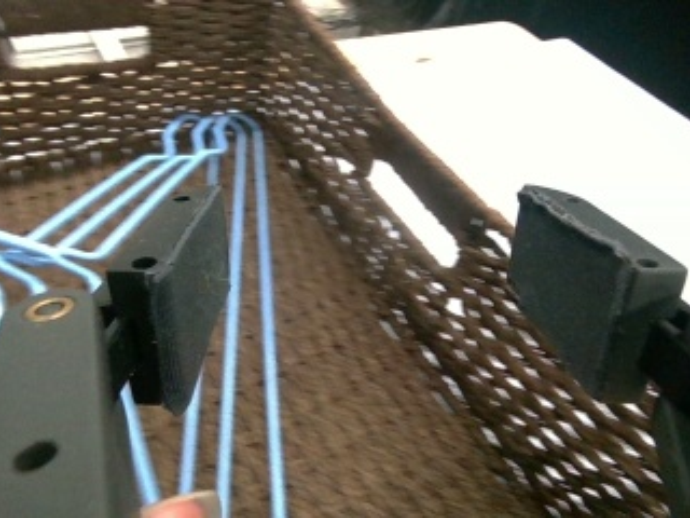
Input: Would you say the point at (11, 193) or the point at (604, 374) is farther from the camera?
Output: the point at (11, 193)
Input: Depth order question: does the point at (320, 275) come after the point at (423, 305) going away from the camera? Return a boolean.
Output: true
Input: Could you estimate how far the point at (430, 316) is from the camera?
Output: 26.4 cm
